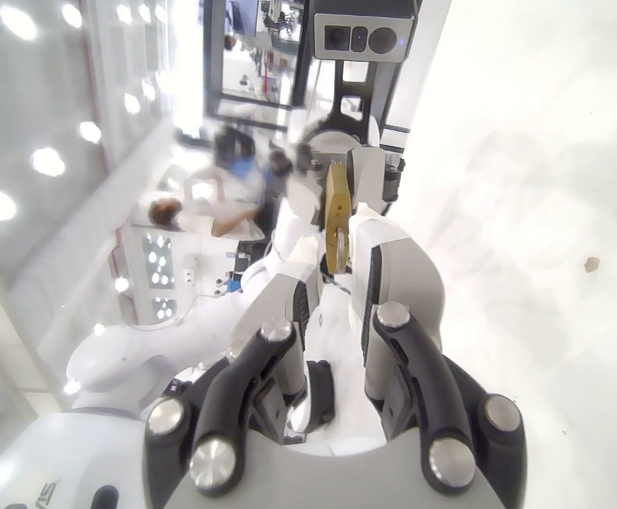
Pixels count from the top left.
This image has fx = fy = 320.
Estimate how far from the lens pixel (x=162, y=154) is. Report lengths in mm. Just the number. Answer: 5497
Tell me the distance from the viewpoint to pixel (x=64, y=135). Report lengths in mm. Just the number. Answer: 4217
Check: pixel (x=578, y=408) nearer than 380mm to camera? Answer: Yep
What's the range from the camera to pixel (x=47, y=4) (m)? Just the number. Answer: 3.525
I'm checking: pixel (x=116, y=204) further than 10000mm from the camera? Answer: Nope
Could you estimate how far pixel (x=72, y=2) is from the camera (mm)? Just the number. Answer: 3826
